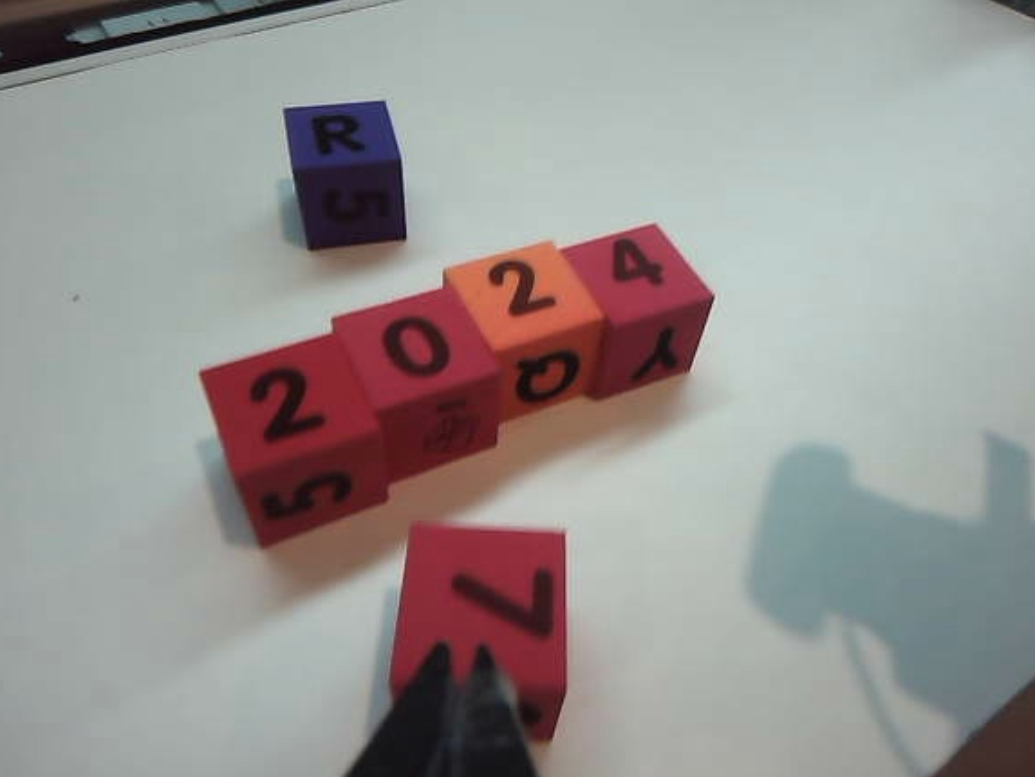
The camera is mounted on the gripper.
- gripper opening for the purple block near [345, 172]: 5.0 cm.
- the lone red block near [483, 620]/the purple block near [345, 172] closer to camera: The lone red block.
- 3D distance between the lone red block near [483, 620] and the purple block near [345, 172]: 22.9 cm.
